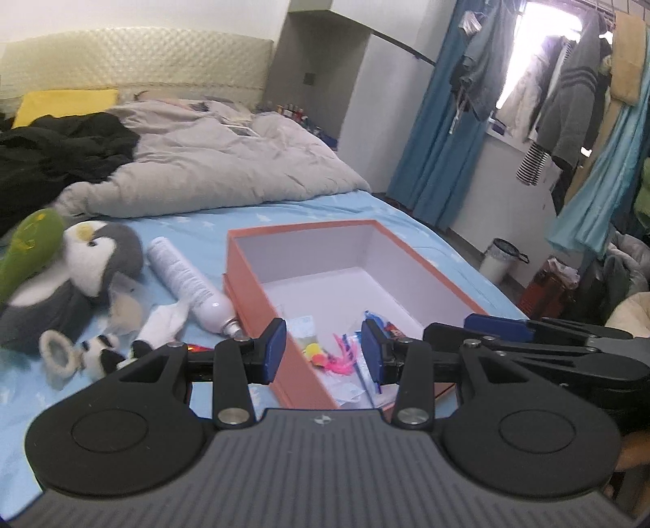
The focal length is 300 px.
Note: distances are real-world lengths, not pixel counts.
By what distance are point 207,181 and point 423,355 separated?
0.659 meters

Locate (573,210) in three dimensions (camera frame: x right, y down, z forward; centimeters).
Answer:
(98.3, -17.6, 89.5)

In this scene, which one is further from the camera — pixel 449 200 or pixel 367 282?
pixel 449 200

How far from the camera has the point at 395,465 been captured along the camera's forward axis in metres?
0.045

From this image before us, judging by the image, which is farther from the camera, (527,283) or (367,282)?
(527,283)

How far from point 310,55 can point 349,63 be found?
1.103 feet

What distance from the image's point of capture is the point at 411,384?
0.073 metres

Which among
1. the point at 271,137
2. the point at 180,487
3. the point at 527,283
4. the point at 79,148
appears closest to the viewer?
the point at 180,487

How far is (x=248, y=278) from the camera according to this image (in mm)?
389

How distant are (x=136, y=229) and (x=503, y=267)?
2086 millimetres

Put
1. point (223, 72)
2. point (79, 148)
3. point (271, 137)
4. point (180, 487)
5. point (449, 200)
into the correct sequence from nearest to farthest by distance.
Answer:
point (180, 487) < point (79, 148) < point (271, 137) < point (223, 72) < point (449, 200)

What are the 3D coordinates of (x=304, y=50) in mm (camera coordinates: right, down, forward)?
(-141, -1434, 1781)

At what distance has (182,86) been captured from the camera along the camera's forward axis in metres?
1.471

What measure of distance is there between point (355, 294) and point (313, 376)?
0.317 meters

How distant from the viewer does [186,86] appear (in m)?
1.489

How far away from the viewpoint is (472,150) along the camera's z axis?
196.7cm

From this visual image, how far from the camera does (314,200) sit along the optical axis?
872 mm

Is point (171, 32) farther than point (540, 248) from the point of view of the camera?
No

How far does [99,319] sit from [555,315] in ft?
6.052

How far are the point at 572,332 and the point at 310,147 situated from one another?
113.4cm

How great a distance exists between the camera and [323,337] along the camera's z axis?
0.469 metres

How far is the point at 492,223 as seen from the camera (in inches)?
81.48

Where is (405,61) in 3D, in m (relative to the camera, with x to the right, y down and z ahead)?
(0.573, -1.364, 1.783)
